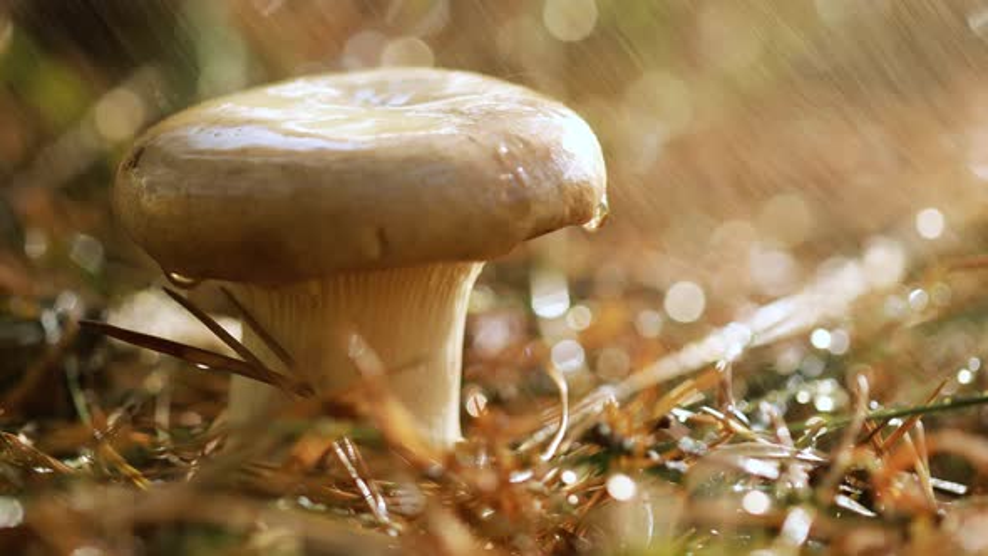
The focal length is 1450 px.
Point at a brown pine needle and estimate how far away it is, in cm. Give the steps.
Position in the image: (201, 357)
Edge pixels: (79, 322), (312, 391)
Size in pixels = sqrt((312 - 79)^2 + (391 - 322)^2) = 243 px
Physical size: about 3.6 cm
Depth = focal length * physical size / size in pixels = 1450 * 3.6 / 243 = 21.5 cm
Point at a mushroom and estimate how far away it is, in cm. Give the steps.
Position in the image: (359, 213)
Edge pixels: (134, 236), (603, 190)
Size in pixels = sqrt((603 - 134)^2 + (236 - 190)^2) = 471 px
Physical size: about 6.4 cm
Depth = focal length * physical size / size in pixels = 1450 * 6.4 / 471 = 19.7 cm
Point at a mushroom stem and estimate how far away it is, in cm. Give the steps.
Position in the image: (384, 324)
Edge pixels: (247, 337), (461, 337)
Size in pixels = 461 - 247 = 214 px
Physical size: about 3.2 cm
Depth = focal length * physical size / size in pixels = 1450 * 3.2 / 214 = 21.7 cm
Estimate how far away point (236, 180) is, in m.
0.190
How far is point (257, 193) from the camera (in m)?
0.189
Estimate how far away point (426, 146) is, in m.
0.191
